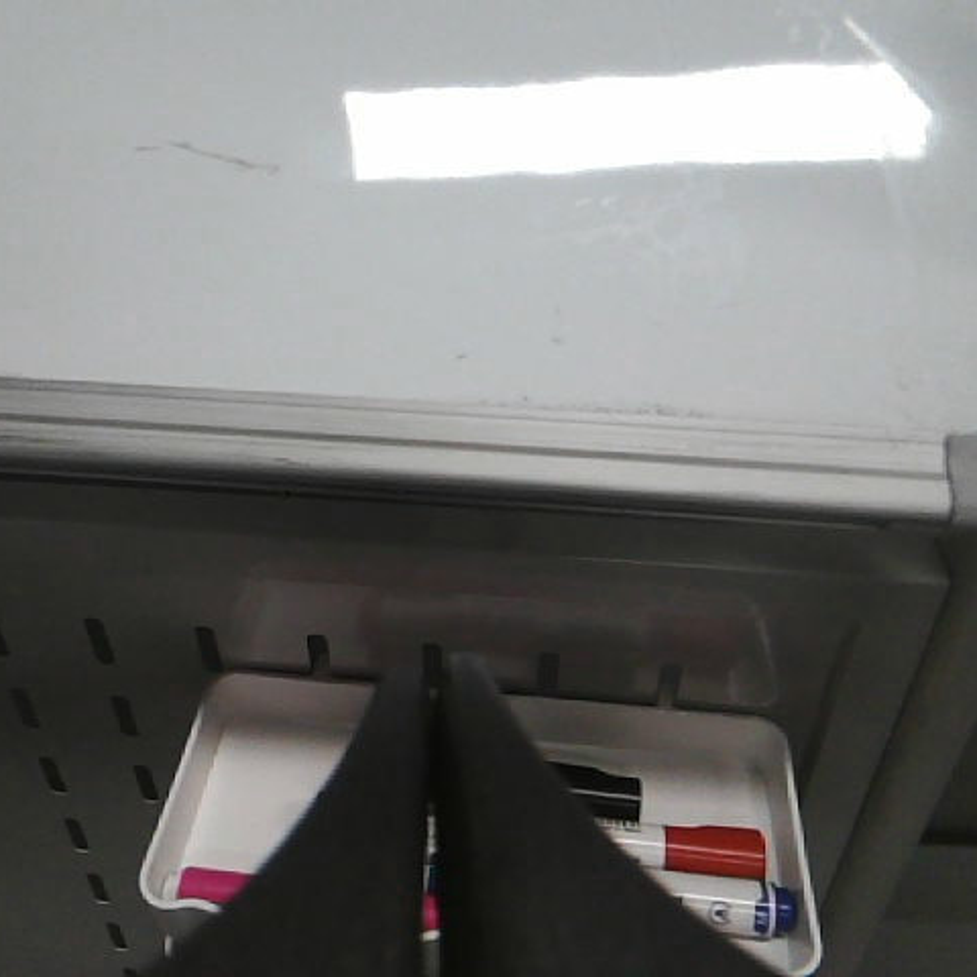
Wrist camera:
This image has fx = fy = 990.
which direction should the gripper slide sideways so it gets farther from the red-capped marker located at x=684, y=847? Answer: Left
if the gripper shifts left, is it moving toward the white tray located at x=249, y=764? Answer: Yes
Without touching the camera, which way should the blue-capped marker located at x=735, y=904 be moved sideways so that it's centred horizontally in the frame? Answer: Left
Which vertical direction in the image leads the gripper away from the blue-capped marker located at x=735, y=904? Answer: Up
